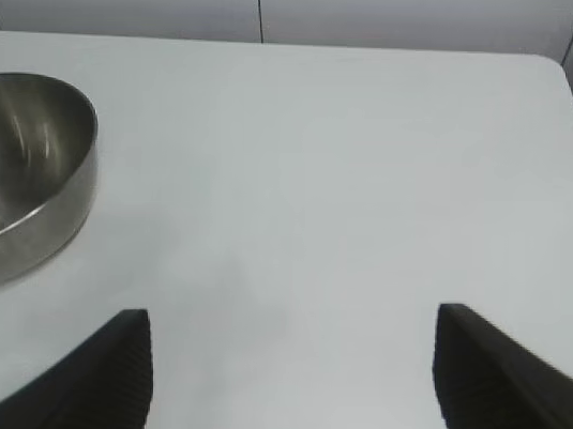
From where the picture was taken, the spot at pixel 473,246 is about 17.2 in away.
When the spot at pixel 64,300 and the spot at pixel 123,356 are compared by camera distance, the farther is the spot at pixel 64,300.
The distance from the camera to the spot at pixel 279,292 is 15.7 in.
